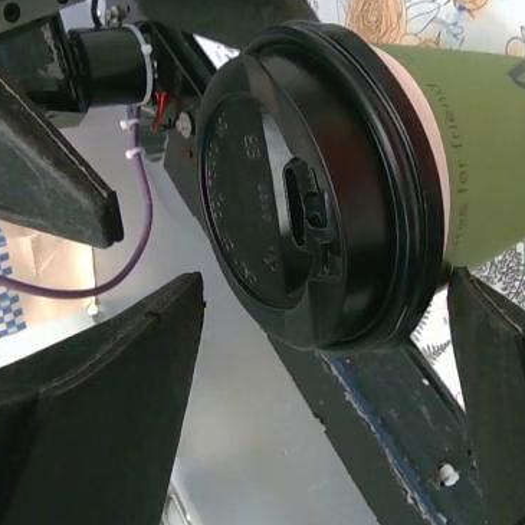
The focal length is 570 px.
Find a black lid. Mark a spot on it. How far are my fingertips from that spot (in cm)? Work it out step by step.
Where the fingertips would meet: at (326, 283), depth ≈ 14.9 cm
Black lid: at (320, 181), depth ≈ 12.3 cm
Ahead = object depth − fingertip depth = 12.3 − 14.9 = -2.6 cm
Right of the fingertips ≈ -0.1 cm
Down from the fingertips ≈ -2.5 cm
Total distance = √(ahead² + right² + down²) = √((-2.6)² + (-0.1)² + (-2.5)²) = 3.6 cm
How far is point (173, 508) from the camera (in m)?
0.717
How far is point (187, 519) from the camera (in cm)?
69.5
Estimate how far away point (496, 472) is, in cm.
10.6
